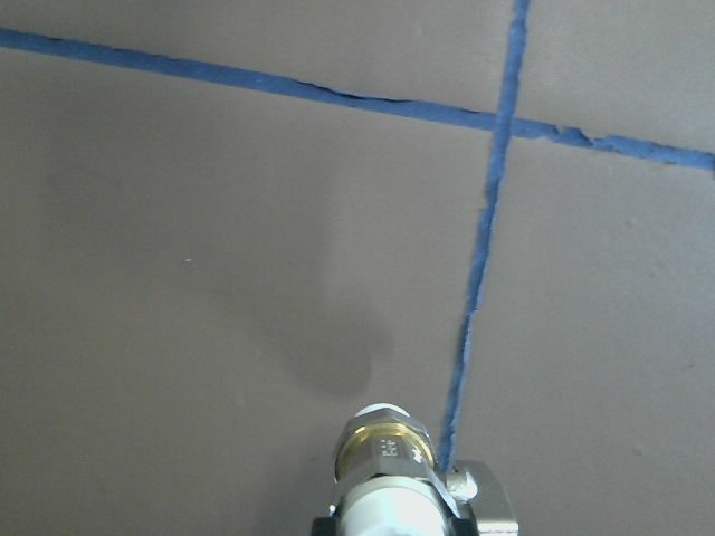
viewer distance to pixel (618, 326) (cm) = 29.0
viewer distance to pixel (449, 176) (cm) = 28.5
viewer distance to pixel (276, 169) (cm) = 28.1
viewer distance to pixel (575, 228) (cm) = 28.9
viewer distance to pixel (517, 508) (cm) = 28.7
